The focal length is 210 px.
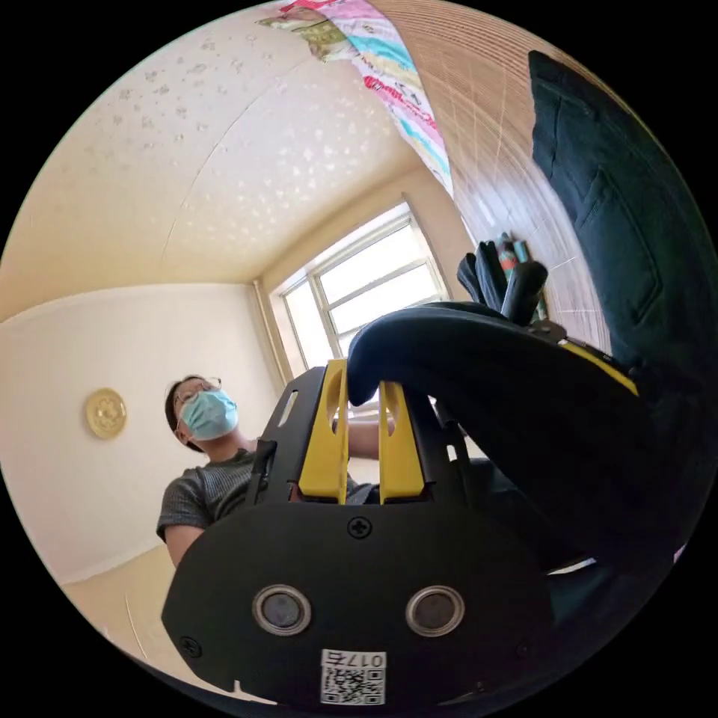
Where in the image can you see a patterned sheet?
(396, 75)

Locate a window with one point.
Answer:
(367, 289)

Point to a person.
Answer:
[201,479]

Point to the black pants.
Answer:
(524, 418)

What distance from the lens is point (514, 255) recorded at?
53.6 cm
